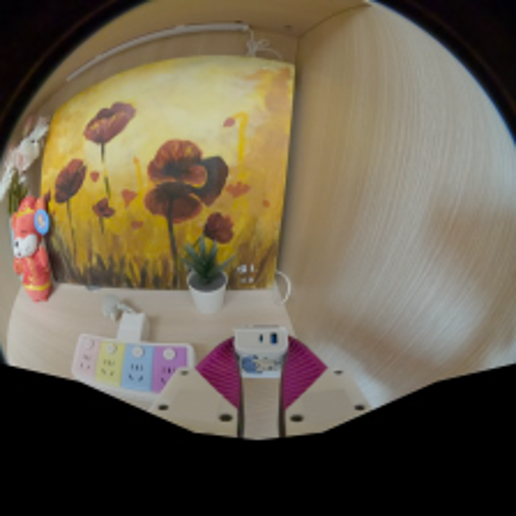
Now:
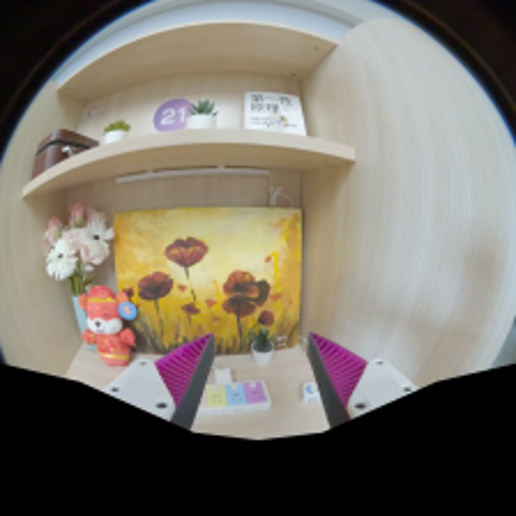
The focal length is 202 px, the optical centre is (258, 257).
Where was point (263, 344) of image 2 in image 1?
[206, 275]
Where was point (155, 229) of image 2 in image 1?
[83, 107]
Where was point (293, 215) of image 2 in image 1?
[281, 69]
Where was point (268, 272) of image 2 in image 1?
[227, 144]
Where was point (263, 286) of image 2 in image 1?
[216, 168]
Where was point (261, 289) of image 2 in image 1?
[212, 172]
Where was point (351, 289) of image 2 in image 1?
[404, 150]
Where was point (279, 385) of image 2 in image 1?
hidden
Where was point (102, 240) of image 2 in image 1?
[35, 142]
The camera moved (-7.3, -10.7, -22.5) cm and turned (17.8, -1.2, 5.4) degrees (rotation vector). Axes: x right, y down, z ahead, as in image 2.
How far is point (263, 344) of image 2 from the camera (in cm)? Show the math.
Same point in image 1: (206, 275)
Lens distortion: too large to triangulate
Depth ≈ 49.2 cm
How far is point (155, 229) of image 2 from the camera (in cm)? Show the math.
Same point in image 1: (83, 107)
Lens distortion: too large to triangulate
Depth ≈ 44.7 cm
